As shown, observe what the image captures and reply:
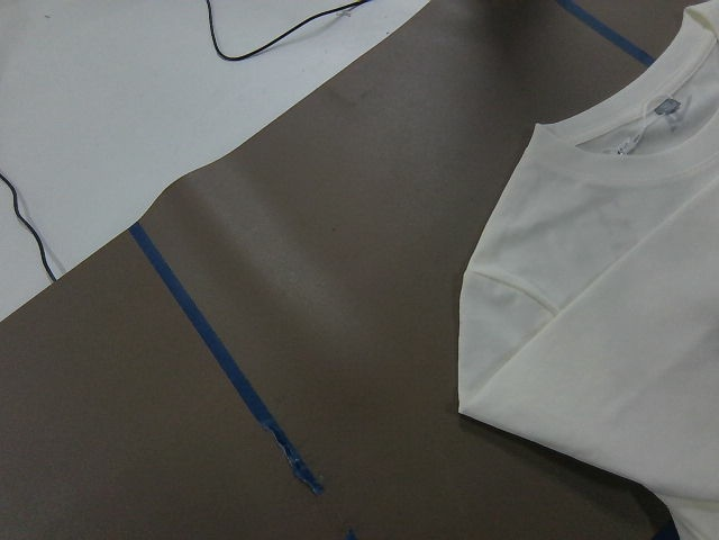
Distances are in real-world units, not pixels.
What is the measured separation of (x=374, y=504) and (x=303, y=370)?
0.319 feet

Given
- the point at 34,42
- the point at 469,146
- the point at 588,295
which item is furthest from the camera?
the point at 34,42

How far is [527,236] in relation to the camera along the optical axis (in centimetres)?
37.2

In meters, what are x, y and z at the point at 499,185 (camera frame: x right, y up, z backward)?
(0.104, 0.066, -0.391)

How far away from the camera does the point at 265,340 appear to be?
0.37 m

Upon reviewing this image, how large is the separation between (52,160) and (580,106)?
1.829 ft

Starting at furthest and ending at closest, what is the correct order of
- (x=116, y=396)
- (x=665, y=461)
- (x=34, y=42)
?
(x=34, y=42) → (x=116, y=396) → (x=665, y=461)

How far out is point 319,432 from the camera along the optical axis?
345 mm

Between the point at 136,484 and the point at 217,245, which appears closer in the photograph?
the point at 136,484

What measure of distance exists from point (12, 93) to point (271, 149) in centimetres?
43.3

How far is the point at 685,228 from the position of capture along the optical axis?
355 millimetres

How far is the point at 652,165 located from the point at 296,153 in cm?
26.9

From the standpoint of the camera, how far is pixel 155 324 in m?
0.39

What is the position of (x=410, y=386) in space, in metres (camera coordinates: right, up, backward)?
(0.034, -0.075, -0.348)

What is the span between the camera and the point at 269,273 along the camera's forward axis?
1.286ft

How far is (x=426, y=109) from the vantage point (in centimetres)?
42.4

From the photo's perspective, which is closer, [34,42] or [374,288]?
[374,288]

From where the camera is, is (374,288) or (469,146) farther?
(469,146)

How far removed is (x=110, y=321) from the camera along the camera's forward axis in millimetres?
397

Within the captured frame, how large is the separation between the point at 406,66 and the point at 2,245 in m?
0.47

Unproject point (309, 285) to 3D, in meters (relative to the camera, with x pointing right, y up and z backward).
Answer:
(-0.037, -0.009, -0.384)

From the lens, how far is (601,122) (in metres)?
0.40

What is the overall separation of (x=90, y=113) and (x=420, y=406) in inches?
20.80
